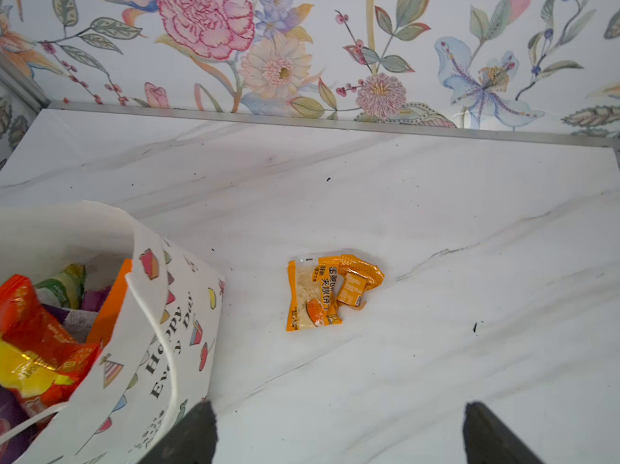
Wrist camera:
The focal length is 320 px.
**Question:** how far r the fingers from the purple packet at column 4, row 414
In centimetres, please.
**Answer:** Estimated at 27.9 cm.

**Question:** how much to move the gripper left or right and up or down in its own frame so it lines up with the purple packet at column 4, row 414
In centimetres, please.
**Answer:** You'd move 23.6 cm to the left and 12.0 cm down.

